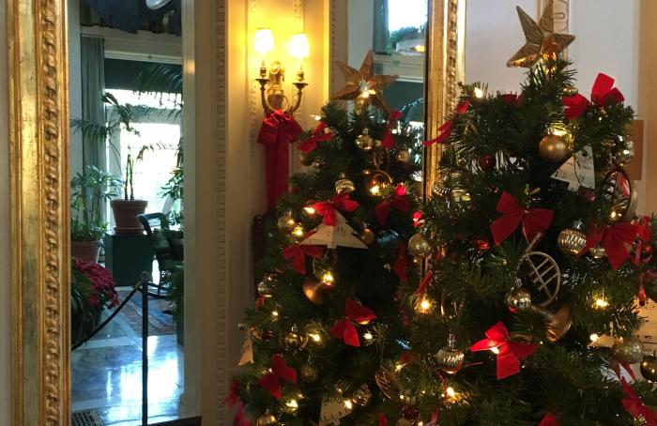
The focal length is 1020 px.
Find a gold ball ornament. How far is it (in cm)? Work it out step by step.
Position in the image: (450, 357)
Edges: (448, 373), (451, 334)
Size in the image = √((451 − 448)² + (373 − 334)²) = 39 px
Actual size ≈ 10.6 cm
Depth = focal length × actual size ÷ size in the image = 1020 × 10.6 ÷ 39 = 277.2 cm
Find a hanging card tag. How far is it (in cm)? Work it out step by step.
Position in the image: (578, 170)
Edges: (568, 188), (592, 149)
Size in the image = √((592 − 568)² + (188 − 149)²) = 46 px
Actual size ≈ 11.9 cm
Depth = focal length × actual size ÷ size in the image = 1020 × 11.9 ÷ 46 = 263.9 cm
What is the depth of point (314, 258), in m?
3.372
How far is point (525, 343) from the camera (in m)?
2.656
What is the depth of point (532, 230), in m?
2.685
